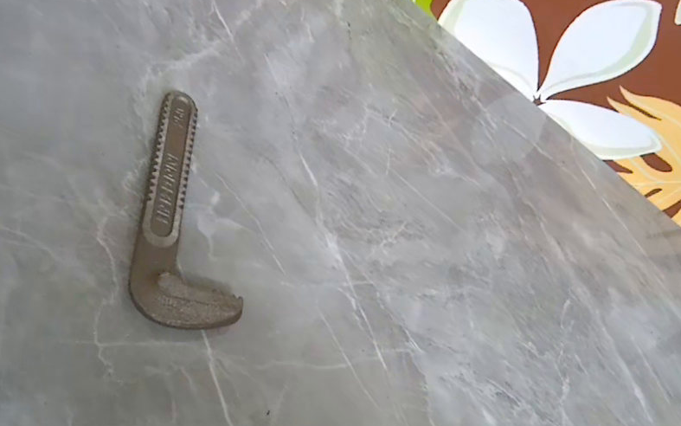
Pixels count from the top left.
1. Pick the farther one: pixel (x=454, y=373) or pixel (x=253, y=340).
pixel (x=454, y=373)
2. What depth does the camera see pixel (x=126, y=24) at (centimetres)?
33.0 centimetres
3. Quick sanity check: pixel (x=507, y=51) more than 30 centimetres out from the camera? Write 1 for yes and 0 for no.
1
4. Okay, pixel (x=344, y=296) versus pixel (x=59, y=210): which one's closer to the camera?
pixel (x=59, y=210)
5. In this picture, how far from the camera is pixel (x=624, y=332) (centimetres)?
43.8 centimetres
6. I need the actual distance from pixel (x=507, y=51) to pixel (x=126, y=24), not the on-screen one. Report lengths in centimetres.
33.5 centimetres
